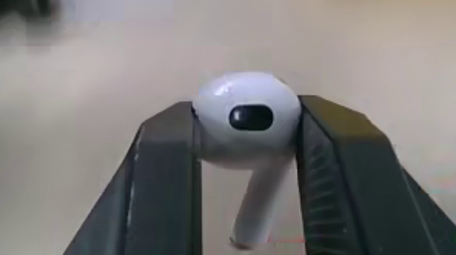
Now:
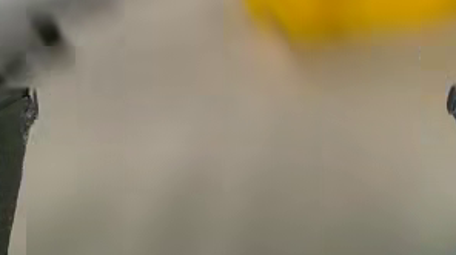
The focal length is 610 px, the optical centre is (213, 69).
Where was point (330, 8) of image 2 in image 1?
out of view
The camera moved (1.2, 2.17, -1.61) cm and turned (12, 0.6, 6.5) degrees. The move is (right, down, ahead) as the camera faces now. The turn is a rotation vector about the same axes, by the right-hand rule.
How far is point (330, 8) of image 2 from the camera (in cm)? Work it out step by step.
In image 1: out of view, so can't triangulate
Depth: about 40.0 cm
